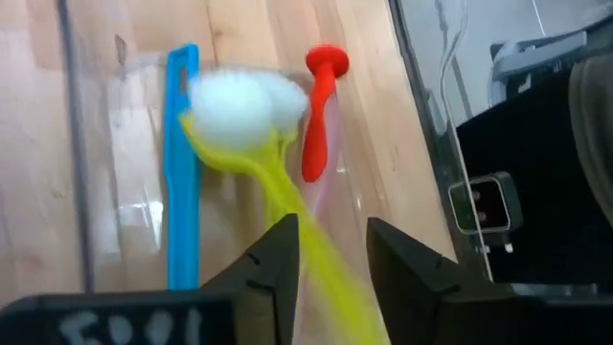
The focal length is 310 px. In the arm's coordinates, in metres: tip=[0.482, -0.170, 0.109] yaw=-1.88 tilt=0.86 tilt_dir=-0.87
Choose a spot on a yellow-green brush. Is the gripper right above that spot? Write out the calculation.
Yellow-green brush: pixel (239, 105)
Where the gripper would land: (249, 252)
Offset right in the picture ~ -0.029 m
Offset up in the picture ~ 0.058 m
Picture right, in the arm's axes = (cos(yaw), sin(yaw)) = (cos(-1.88), sin(-1.88)) = (-0.304, -0.953)
Picture up, in the arm's axes = (-sin(yaw), cos(yaw)) = (0.953, -0.304)
Move = offset right * picture right + offset up * picture up = -0.029 * (-0.304, -0.953) + 0.058 * (0.953, -0.304) = (0.064, 0.010) m
Target = tip + move = (0.482, -0.170) + (0.064, 0.010) = (0.546, -0.160) m
Length of the move = sqrt(0.064**2 + 0.010**2) = 0.065 m
Lined up (within 0.02 m)? 0.065 >= 0.02, so no
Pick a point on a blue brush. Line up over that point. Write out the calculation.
Blue brush: pixel (182, 192)
Where the gripper would land: (249, 252)
Offset right in the picture ~ -0.044 m
Offset up in the picture ~ 0.025 m
Picture right, in the arm's axes = (cos(yaw), sin(yaw)) = (cos(-1.88), sin(-1.88)) = (-0.304, -0.953)
Picture up, in the arm's axes = (-sin(yaw), cos(yaw)) = (0.953, -0.304)
Move = offset right * picture right + offset up * picture up = -0.044 * (-0.304, -0.953) + 0.025 * (0.953, -0.304) = (0.037, 0.034) m
Target = tip + move = (0.482, -0.170) + (0.037, 0.034) = (0.519, -0.136) m
Length of the move = sqrt(0.037**2 + 0.034**2) = 0.050 m
Lined up to begin with (within 0.02 m)? 0.050 >= 0.02, so no
